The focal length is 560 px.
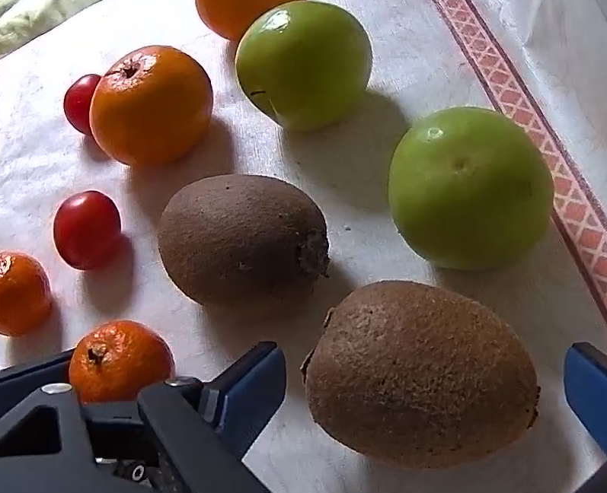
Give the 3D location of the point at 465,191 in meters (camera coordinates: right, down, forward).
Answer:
(0.045, -0.016, 0.154)

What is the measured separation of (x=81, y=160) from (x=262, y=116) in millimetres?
107

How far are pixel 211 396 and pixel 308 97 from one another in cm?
14.0

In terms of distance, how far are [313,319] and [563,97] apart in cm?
13.2

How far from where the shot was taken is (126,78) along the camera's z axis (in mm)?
236

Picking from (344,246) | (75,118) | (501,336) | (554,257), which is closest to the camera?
(501,336)

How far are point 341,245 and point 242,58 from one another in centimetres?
8.8

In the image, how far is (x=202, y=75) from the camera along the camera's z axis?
9.74 inches

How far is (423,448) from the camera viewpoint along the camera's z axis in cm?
13.5

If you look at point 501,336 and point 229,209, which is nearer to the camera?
point 501,336

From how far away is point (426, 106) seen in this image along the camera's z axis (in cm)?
23.1

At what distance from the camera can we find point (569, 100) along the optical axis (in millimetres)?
202

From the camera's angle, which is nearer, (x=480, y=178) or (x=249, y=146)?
(x=480, y=178)

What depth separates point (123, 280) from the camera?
236 millimetres

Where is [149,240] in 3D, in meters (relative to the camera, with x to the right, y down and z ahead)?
(-0.067, -0.002, 0.242)

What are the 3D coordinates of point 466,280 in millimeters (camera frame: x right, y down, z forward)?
(55, 12, 186)

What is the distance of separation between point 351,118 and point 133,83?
0.10 metres

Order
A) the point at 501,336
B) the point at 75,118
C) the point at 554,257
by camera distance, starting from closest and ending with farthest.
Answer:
the point at 501,336, the point at 554,257, the point at 75,118

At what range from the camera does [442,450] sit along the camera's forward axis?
134 millimetres

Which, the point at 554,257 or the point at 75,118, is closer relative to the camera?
the point at 554,257

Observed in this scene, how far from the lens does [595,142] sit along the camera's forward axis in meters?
0.19

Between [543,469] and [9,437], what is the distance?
0.456 ft

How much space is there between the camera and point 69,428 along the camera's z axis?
0.264 feet
